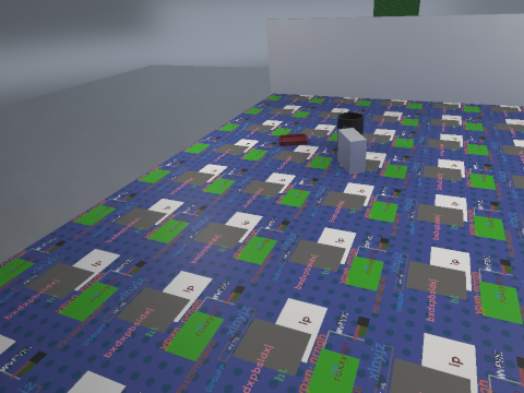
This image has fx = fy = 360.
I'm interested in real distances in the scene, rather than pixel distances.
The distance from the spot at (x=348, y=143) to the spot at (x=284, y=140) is 29.7 centimetres.
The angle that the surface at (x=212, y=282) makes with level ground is 0 degrees.
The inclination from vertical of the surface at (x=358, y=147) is 0 degrees.
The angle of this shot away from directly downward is 60 degrees.
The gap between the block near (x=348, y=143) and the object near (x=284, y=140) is 14.9 centimetres.
